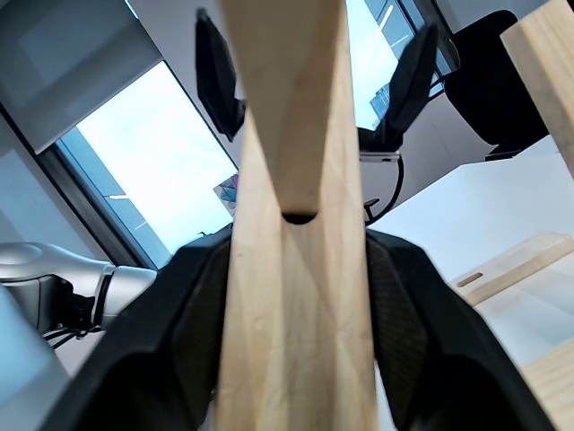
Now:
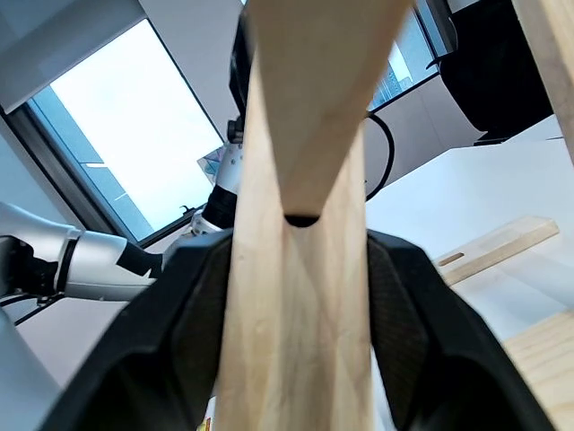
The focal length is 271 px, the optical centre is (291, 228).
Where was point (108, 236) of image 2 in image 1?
[139, 270]
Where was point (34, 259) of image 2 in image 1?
[74, 296]
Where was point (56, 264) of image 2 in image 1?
[93, 299]
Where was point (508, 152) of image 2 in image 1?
[520, 166]
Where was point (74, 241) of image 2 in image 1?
[109, 277]
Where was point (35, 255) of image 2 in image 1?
[74, 291]
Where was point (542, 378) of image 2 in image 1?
[566, 400]
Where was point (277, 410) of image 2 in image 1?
moved
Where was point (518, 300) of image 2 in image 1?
[540, 320]
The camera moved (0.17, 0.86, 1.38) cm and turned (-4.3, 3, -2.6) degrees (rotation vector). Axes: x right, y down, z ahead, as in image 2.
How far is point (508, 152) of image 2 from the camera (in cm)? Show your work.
Same point in image 1: (520, 166)
Lens distortion: small
With the camera's turn undone = (520, 166) rotated by (4.3, -3, 2.6) degrees = (503, 157)
Shift in x = 503 - 508 = -5 px, too small to triangulate
Depth: about 57.0 cm
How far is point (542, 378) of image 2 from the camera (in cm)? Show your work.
Same point in image 1: (566, 400)
Lens distortion: too large to triangulate
Depth: about 17.7 cm
